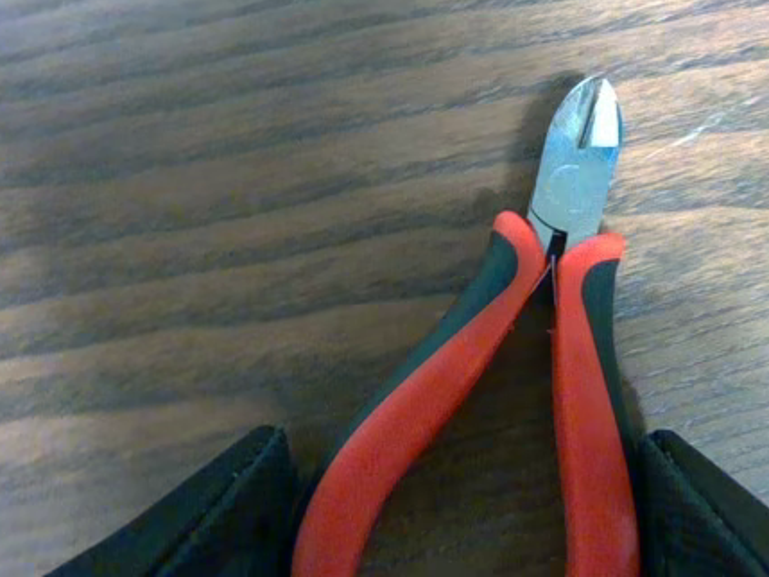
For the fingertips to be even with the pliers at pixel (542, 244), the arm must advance 0.8 in.
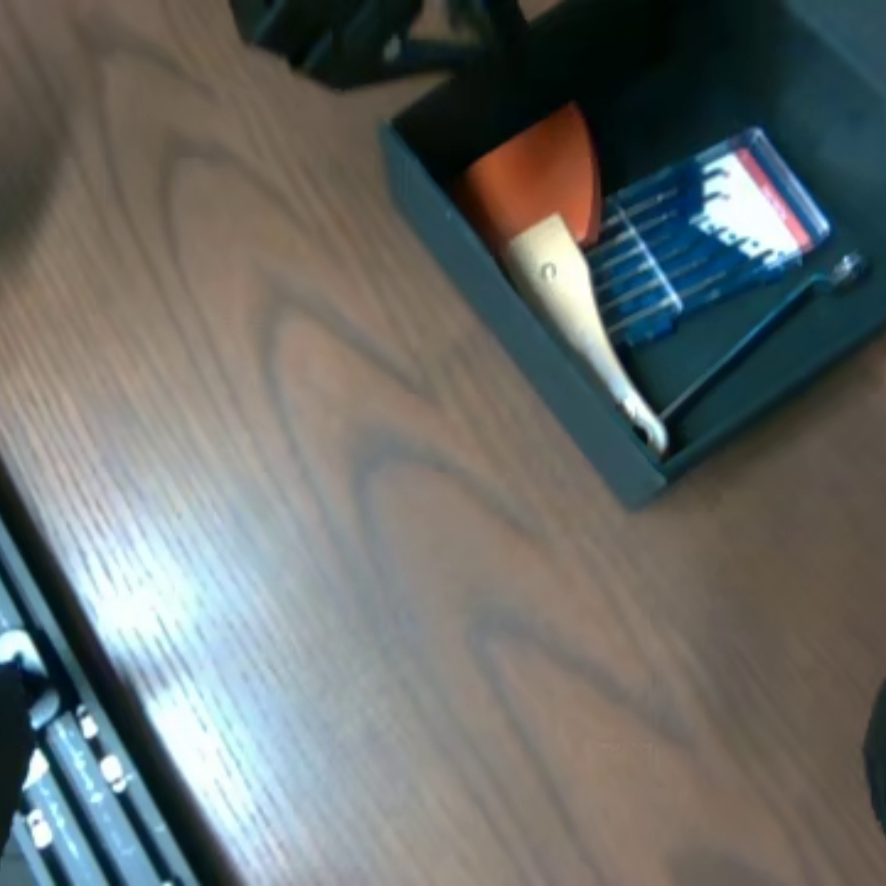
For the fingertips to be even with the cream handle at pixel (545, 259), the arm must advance 11.9 in.
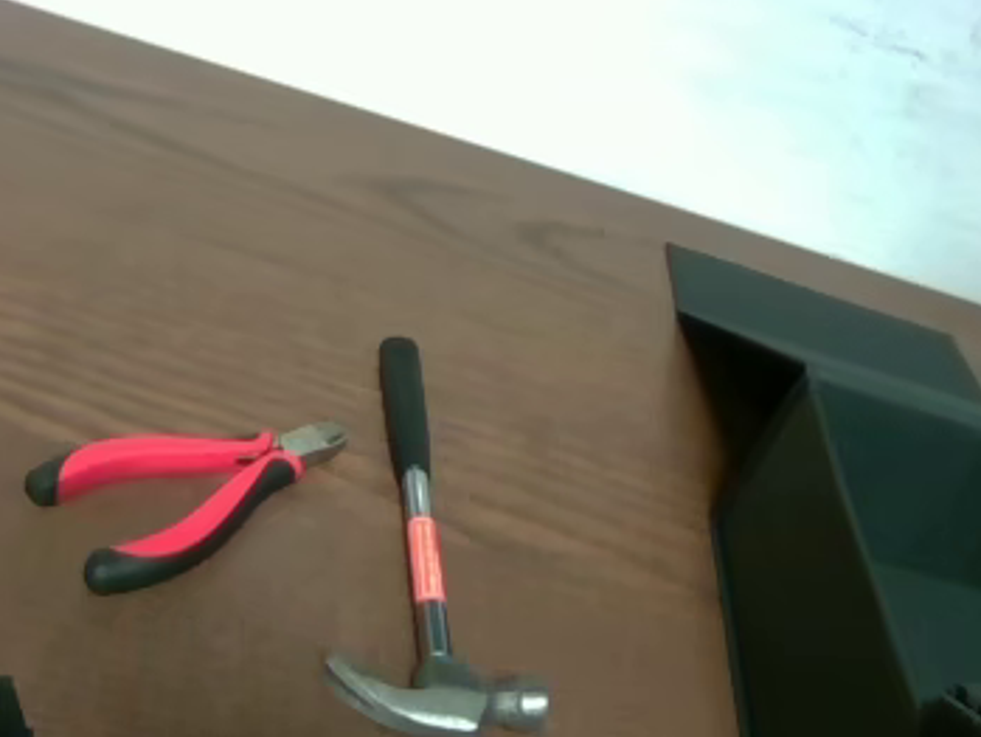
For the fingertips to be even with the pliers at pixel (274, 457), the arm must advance 8.1 in.
